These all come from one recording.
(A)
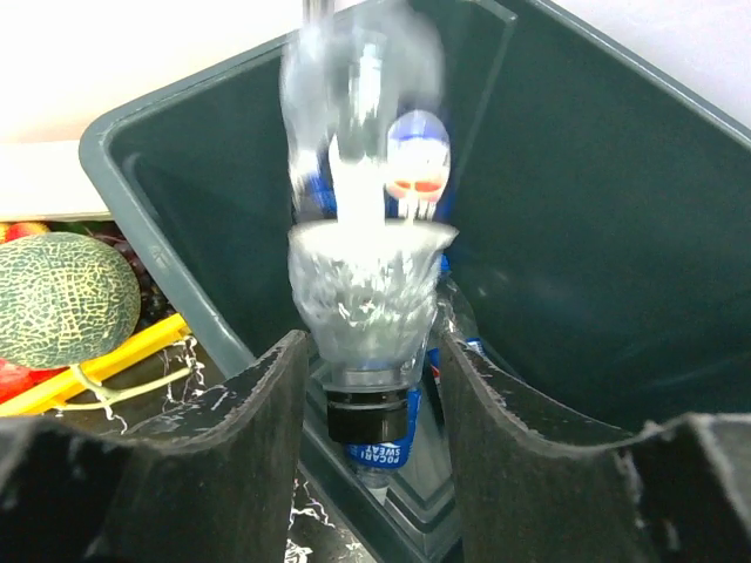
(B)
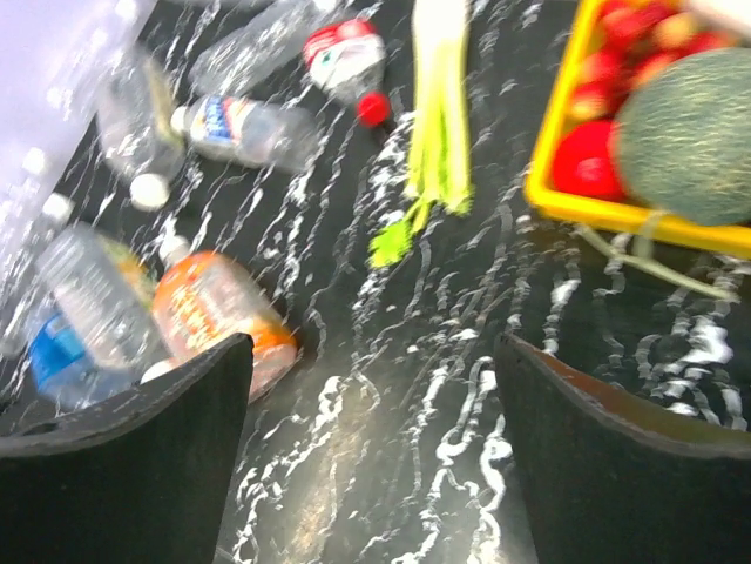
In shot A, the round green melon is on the left.
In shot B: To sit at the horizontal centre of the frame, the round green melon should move left.
